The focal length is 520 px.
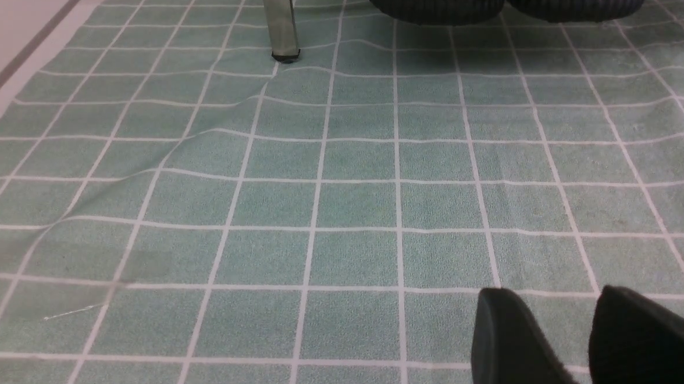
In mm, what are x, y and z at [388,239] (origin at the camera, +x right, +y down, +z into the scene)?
(26, 26, 292)

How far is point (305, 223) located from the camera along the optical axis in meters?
0.303

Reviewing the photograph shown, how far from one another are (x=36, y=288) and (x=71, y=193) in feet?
0.278

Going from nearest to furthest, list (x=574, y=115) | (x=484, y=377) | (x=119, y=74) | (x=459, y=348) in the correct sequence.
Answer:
(x=484, y=377), (x=459, y=348), (x=574, y=115), (x=119, y=74)

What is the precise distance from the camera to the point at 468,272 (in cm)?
27.4

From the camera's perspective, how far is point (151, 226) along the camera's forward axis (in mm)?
303

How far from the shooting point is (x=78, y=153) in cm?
37.3

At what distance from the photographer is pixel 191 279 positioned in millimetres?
275

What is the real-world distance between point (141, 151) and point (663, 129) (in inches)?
14.19

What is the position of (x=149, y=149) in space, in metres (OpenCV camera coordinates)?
(-0.135, -0.030, 0.372)

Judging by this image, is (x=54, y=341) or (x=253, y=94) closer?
(x=54, y=341)

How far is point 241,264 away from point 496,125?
0.204 metres

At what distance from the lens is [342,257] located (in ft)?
0.931

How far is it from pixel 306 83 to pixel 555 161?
195 millimetres

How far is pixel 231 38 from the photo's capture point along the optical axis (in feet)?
1.618

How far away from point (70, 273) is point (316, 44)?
28.0cm

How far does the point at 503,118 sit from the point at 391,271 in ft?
0.539

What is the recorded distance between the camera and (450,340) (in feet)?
0.800

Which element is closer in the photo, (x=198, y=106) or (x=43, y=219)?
(x=43, y=219)

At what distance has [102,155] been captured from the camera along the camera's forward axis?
0.371 m

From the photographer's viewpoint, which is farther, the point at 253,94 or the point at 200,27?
the point at 200,27

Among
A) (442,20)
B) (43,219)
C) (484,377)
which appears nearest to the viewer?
(484,377)

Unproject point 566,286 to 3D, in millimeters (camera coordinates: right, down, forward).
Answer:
(114, 48, 266)
